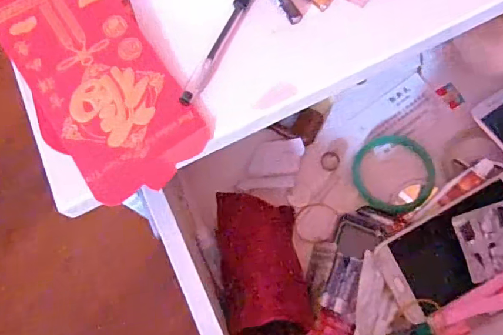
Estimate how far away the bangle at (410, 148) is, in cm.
44.1
